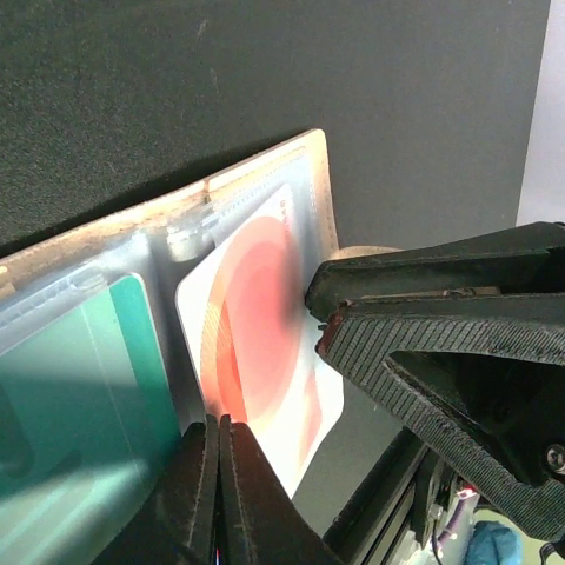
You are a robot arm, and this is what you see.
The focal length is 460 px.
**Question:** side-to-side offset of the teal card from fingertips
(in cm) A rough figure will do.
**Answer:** left: 3 cm

